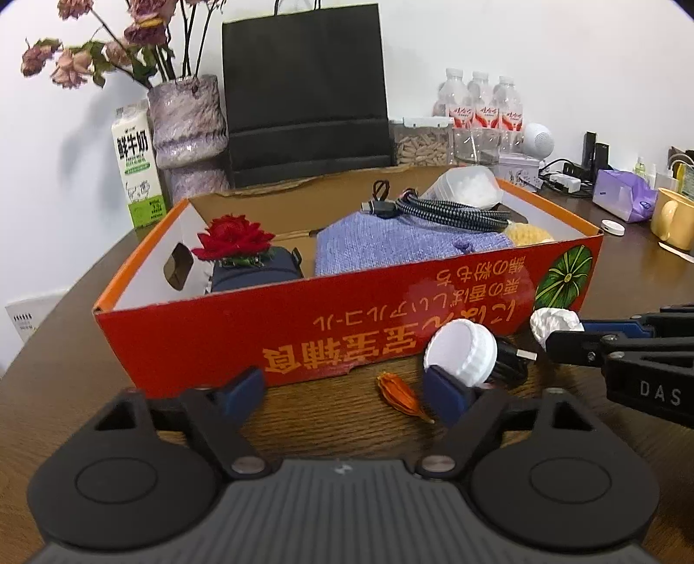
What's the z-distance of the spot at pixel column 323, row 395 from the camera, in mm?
176
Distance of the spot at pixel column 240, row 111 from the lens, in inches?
17.1
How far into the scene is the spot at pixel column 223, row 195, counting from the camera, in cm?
33.0
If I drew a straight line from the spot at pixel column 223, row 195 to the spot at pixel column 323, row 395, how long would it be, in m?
0.256
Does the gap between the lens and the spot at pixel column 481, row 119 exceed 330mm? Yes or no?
yes
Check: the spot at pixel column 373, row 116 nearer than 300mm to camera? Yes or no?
no
